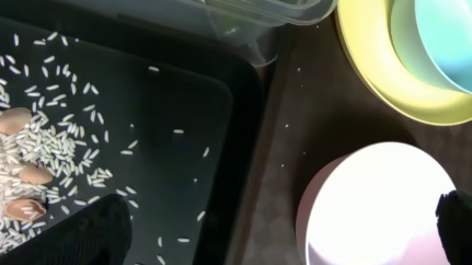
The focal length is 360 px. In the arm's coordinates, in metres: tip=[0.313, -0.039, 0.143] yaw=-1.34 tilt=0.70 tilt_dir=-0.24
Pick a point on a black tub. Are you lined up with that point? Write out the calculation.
Black tub: at (181, 129)
Spot straight below the gripper: (197, 170)
Gap right in the picture ≈ -0.012 m
Gap up in the picture ≈ 0.025 m
Picture right, in the arm's axes = (cos(yaw), sin(yaw)) = (cos(-1.34), sin(-1.34)) = (0.229, -0.973)
Picture up, in the arm's axes = (-sin(yaw), cos(yaw)) = (0.973, 0.229)
Move = gap right × picture right + gap up × picture up = -0.012 × (0.229, -0.973) + 0.025 × (0.973, 0.229) = (0.022, 0.017) m
Target = tip + move = (0.313, -0.039) + (0.022, 0.017) = (0.335, -0.022) m
Length of the move = √(0.022² + 0.017²) = 0.028 m
Lined up (within 0.02 m)? 0.028 ≥ 0.02, so no
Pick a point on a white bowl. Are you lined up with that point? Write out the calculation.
White bowl: at (378, 206)
Spot straight below the gripper: (197, 170)
Gap right in the picture ≈ 0.134 m
Gap up in the picture ≈ -0.028 m
Picture right, in the arm's axes = (cos(yaw), sin(yaw)) = (cos(-1.34), sin(-1.34)) = (0.229, -0.973)
Picture up, in the arm's axes = (-sin(yaw), cos(yaw)) = (0.973, 0.229)
Move = gap right × picture right + gap up × picture up = 0.134 × (0.229, -0.973) + (-0.028) × (0.973, 0.229) = (0.003, -0.137) m
Target = tip + move = (0.313, -0.039) + (0.003, -0.137) = (0.316, -0.176) m
Length of the move = √(0.003² + (-0.137)²) = 0.137 m
Lined up (within 0.02 m)? 0.137 ≥ 0.02, so no
